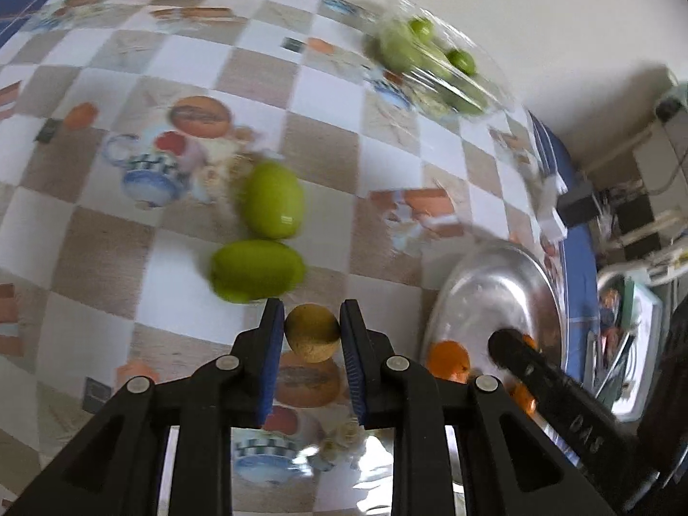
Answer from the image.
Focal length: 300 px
[request] Would a 2 inches gap between the fingers be too small for the green mango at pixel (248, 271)? (Y/N)
[reply] N
[request] What displacement of the green mango at pixel (248, 271), in camera-frame left/right, up/down and forward/back, would make it coincide with the small yellow fruit at pixel (312, 330)?
[reply] 1.3 inches to the right, 0.8 inches down and 1.4 inches back
